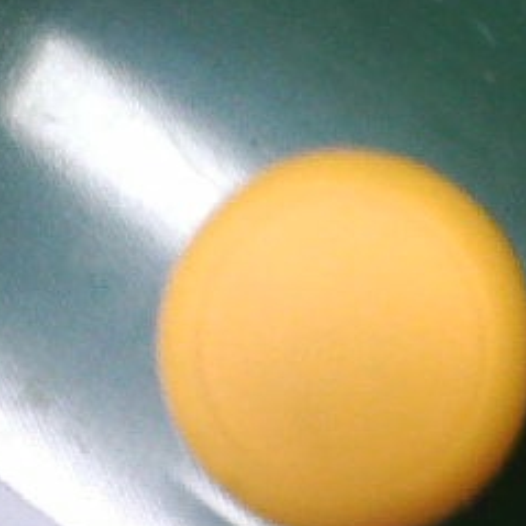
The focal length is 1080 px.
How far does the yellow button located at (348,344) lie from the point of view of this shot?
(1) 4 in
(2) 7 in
(1) 4 in
